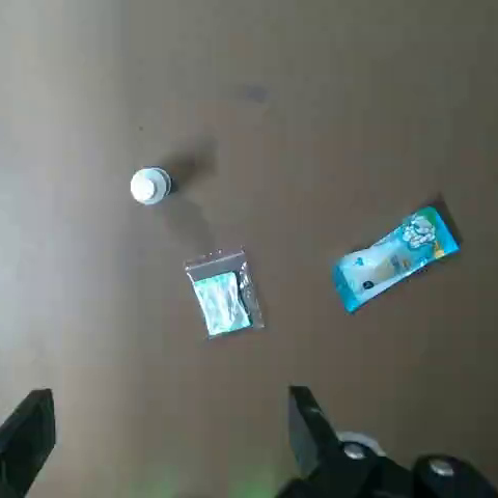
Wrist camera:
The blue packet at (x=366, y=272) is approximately 6.6 centimetres in width.
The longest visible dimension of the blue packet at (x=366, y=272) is 17.1 centimetres.
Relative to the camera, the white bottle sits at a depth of 48.1 centimetres.
